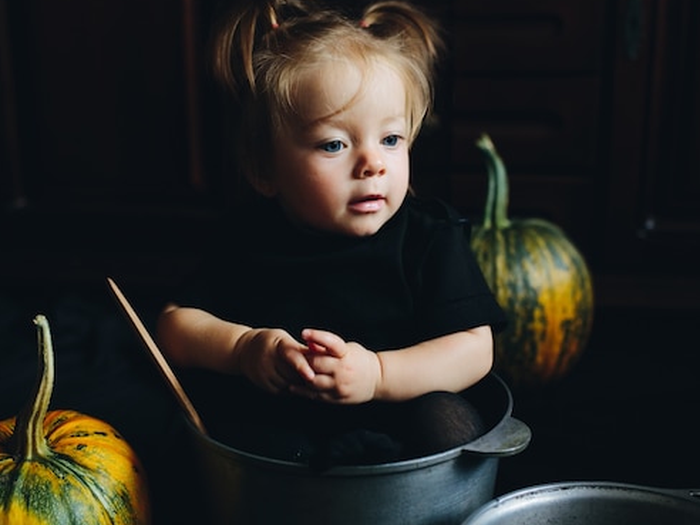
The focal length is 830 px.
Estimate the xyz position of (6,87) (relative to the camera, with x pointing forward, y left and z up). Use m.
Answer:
(1.58, 0.66, 0.34)

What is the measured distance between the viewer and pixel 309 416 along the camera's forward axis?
0.84m

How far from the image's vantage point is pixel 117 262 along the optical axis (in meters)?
1.61

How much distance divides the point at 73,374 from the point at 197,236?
40 centimetres

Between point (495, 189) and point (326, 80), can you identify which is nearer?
point (326, 80)

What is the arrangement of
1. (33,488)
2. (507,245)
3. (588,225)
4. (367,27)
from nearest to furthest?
(33,488), (367,27), (507,245), (588,225)

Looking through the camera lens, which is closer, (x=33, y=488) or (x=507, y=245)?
(x=33, y=488)

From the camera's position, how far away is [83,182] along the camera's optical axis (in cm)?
161

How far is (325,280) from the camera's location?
0.86 metres

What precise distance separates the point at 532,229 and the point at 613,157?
28 cm

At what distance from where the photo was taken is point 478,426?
0.82 m

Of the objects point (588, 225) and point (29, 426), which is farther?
point (588, 225)

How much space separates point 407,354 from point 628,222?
743 mm

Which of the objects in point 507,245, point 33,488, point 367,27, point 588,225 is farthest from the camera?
point 588,225

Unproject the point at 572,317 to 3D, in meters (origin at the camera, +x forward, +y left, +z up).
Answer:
(1.19, -0.31, -0.08)

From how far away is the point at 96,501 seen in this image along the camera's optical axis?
29.6 inches

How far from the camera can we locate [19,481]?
729 mm

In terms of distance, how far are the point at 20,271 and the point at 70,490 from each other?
39.0 inches

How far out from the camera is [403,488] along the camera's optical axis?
2.38 feet

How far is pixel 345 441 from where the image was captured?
0.74 metres

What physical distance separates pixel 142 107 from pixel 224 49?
28.4 inches

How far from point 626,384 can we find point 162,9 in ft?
3.32

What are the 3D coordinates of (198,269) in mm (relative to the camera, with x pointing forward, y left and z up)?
(931, 171, -8)
